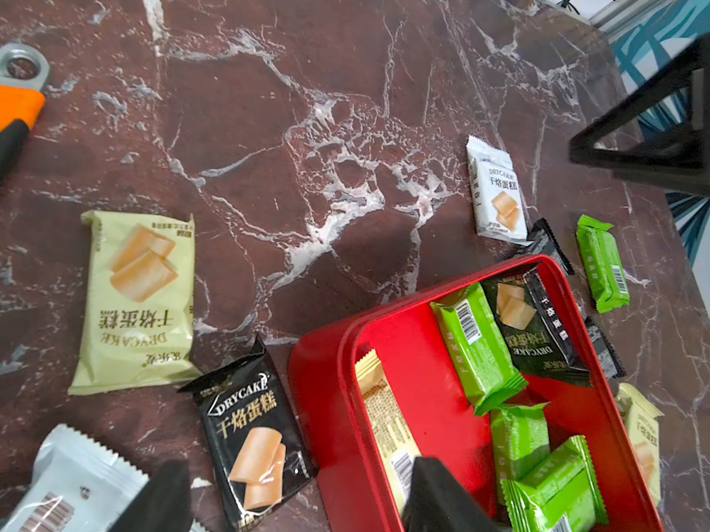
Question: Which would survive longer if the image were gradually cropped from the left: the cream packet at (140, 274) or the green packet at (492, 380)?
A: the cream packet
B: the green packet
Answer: B

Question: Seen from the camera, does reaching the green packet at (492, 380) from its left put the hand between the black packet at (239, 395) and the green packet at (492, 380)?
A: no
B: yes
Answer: B

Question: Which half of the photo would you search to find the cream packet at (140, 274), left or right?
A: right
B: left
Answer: B

